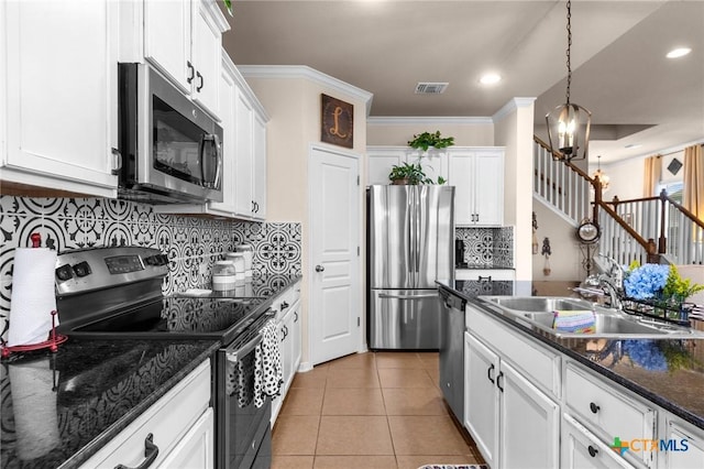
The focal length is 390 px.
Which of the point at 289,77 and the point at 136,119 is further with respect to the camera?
the point at 289,77

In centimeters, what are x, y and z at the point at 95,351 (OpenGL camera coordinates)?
(-75, -34, -114)

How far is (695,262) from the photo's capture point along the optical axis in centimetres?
538

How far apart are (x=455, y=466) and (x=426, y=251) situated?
2.37 m

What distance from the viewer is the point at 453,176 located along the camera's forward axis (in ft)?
15.6

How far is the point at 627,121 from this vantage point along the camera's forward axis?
5.88 metres

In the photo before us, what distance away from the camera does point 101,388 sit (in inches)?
34.1

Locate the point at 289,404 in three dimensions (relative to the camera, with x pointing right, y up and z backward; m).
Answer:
(-0.46, -1.27, -2.91)

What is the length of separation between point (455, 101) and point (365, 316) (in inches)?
104

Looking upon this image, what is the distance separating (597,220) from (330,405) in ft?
15.5

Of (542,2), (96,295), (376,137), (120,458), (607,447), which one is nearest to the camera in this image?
(120,458)

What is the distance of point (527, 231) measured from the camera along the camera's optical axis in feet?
14.7

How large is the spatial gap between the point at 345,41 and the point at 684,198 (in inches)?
314

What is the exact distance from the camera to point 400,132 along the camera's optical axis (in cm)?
504

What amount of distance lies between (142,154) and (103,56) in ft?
0.97

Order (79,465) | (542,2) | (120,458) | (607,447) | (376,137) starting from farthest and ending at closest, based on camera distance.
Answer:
1. (376,137)
2. (542,2)
3. (607,447)
4. (120,458)
5. (79,465)

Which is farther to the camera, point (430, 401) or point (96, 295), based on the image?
point (430, 401)

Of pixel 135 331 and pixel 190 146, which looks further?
pixel 190 146

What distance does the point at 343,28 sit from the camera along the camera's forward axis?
2.88 meters

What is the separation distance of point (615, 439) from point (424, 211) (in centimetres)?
330

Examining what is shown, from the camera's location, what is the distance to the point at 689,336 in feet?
4.31

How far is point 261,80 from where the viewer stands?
11.9 ft

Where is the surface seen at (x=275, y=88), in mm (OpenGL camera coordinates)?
(-715, 1362, -3639)
